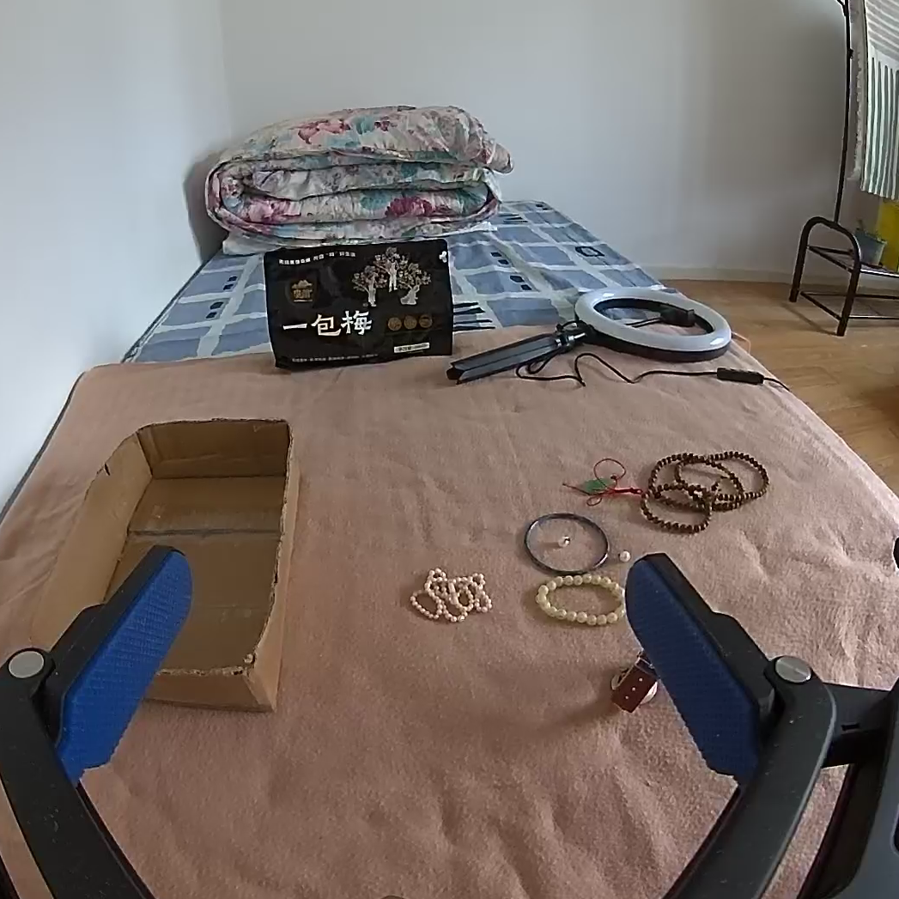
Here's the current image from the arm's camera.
the depth move for the black snack bag at column 341, row 305 to reach the metal rack at column 847, row 258, relative to the camera, is farther
Toward the black snack bag at column 341, row 305, the cardboard box at column 197, row 487 must move in the image in this vertical direction: up.
In this shot, the vertical image direction of the cardboard box at column 197, row 487 with respect to the metal rack at column 847, row 258 is down.
If the black snack bag at column 341, row 305 were picked up and set down at the metal rack at column 847, row 258, it would have traveled across the image to the right.
the depth move for the cardboard box at column 197, row 487 to reach the metal rack at column 847, row 258, relative to the camera, is farther
